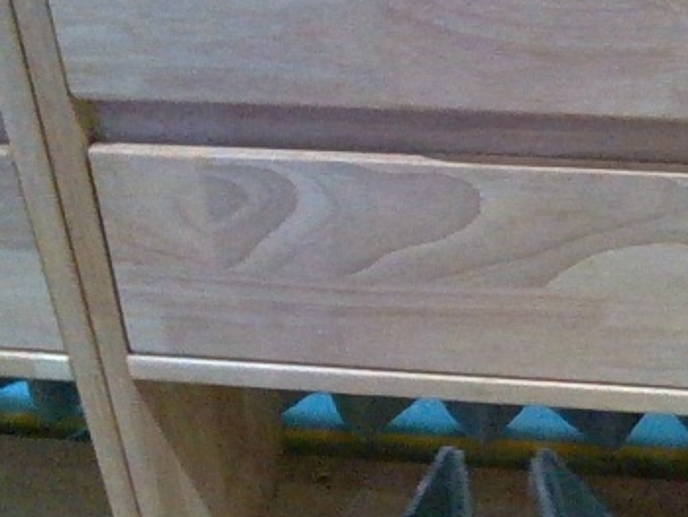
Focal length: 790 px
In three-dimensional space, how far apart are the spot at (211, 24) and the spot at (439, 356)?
0.215 meters

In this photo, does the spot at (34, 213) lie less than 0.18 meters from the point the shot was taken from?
nope

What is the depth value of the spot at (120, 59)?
0.394 meters

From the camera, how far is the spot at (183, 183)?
0.423 meters

